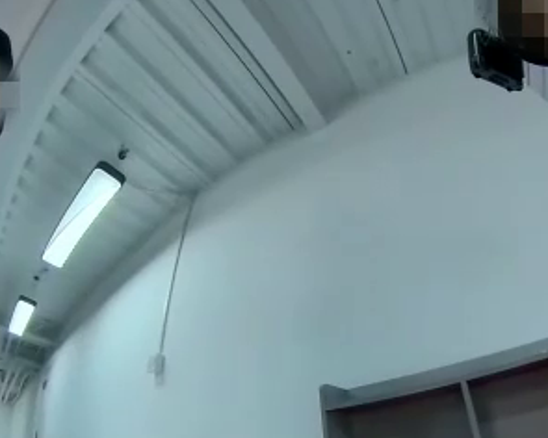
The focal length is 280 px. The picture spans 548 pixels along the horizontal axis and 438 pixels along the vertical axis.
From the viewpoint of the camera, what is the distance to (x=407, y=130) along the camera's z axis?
3.816 ft

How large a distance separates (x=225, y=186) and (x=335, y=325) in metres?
1.39

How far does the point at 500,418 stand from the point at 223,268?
4.160 ft

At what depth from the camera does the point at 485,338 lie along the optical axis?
0.48 meters

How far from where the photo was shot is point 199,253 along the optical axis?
1.65 meters

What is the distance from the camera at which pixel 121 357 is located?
169.9 cm

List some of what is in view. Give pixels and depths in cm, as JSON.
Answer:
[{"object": "shelf", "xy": [500, 398], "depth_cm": 36.6}]

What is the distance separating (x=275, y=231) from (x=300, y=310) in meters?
0.45

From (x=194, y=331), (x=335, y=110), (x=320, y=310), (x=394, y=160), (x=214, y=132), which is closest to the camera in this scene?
(x=320, y=310)

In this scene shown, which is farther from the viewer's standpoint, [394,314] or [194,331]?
[194,331]

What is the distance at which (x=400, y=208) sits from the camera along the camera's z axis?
0.91 meters

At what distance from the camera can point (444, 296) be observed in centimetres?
61.7

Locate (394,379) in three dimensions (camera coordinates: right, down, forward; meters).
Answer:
(0.283, 0.387, 0.561)

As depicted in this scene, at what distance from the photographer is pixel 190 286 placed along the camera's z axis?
4.969 ft

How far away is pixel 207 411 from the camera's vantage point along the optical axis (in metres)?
0.93

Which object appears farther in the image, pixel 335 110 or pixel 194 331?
pixel 335 110

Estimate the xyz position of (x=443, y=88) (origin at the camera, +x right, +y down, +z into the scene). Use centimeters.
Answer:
(75.3, -69.8, 123.6)

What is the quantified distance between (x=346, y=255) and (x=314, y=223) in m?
0.25
